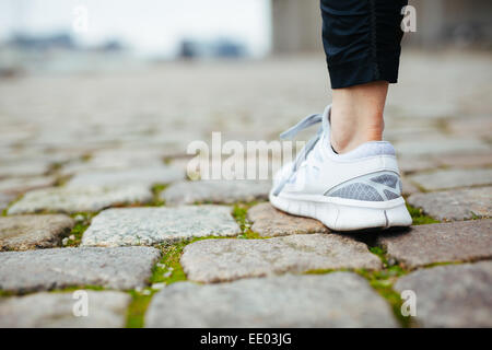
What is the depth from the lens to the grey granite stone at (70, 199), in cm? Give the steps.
Edges: (17, 201), (152, 197)
Actual size across the line of sight ≈ 17.5 cm
Size in the image = √((152 - 17)² + (201 - 197)²) = 135 px
Focal length ≈ 840 px
Depth = focal length × actual size / size in the image = 840 × 17.5 / 135 = 108.9 cm
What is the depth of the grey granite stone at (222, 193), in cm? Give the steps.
Edges: (160, 193), (269, 190)
Actual size across the line of sight ≈ 14.3 cm
Size in the image = √((269 - 160)² + (193 - 190)²) = 109 px
Depth = focal length × actual size / size in the image = 840 × 14.3 / 109 = 110.2 cm
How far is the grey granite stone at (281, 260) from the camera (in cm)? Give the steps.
Edges: (181, 265), (377, 255)
Actual size across the line of sight ≈ 19.2 cm
Size in the image = √((377 - 181)² + (265 - 255)²) = 196 px
Depth = focal length × actual size / size in the image = 840 × 19.2 / 196 = 82.3 cm
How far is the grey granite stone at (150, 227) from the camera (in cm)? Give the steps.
Edges: (85, 229), (238, 223)
Actual size across the line of sight ≈ 17.1 cm
Size in the image = √((238 - 85)² + (229 - 223)²) = 153 px
Depth = focal length × actual size / size in the image = 840 × 17.1 / 153 = 93.9 cm
